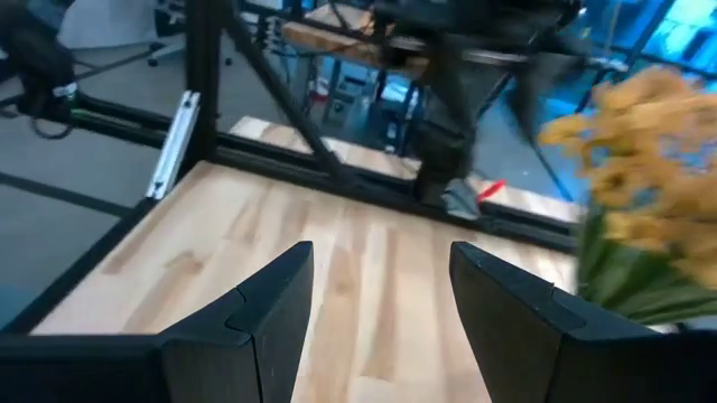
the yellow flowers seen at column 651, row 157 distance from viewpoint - 0.20 m
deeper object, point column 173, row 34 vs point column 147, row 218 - point column 173, row 34
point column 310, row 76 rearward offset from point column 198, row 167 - 1.05 m
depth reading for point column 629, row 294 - 0.26 m
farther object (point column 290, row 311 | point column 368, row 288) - point column 368, row 288
